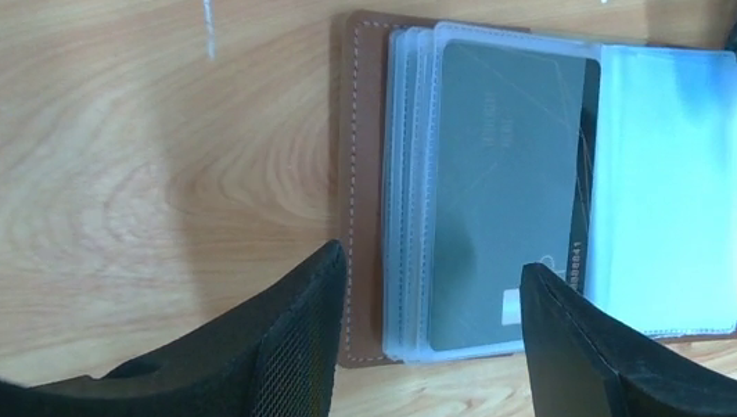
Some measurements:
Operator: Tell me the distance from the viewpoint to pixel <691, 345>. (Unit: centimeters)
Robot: Roughly 21.2 centimeters.
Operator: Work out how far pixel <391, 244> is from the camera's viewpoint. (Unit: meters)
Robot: It's about 0.171 meters away.
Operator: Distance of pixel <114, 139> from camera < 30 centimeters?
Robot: Yes
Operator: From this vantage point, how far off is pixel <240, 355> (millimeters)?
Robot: Somewhere near 88 millimeters.
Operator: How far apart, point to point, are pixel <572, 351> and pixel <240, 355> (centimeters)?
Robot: 5.0 centimeters
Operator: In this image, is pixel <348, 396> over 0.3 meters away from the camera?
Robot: No
